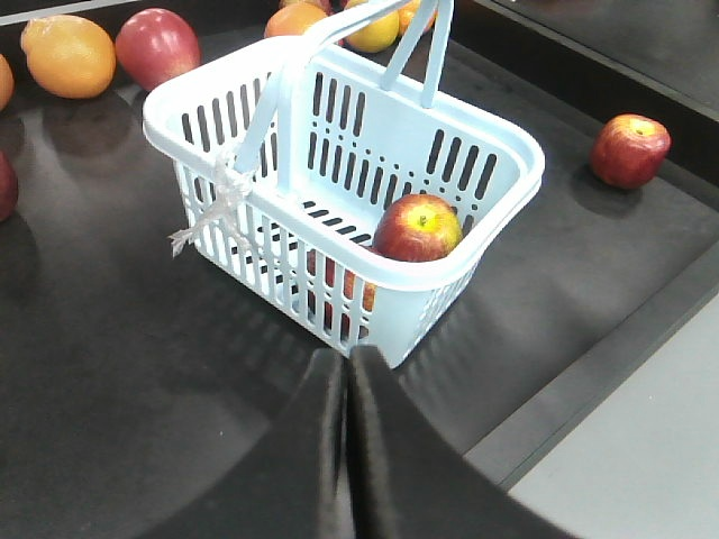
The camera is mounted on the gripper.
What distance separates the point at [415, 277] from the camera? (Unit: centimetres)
Looks like 32.1 cm.
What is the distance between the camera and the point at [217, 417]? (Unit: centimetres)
I'd estimate 40.5 cm.
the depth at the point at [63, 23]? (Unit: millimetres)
620 mm.
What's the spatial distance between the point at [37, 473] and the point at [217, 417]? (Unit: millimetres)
117 mm or so.
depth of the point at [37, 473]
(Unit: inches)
The depth is 14.5 in.
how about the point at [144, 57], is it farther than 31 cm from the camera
yep
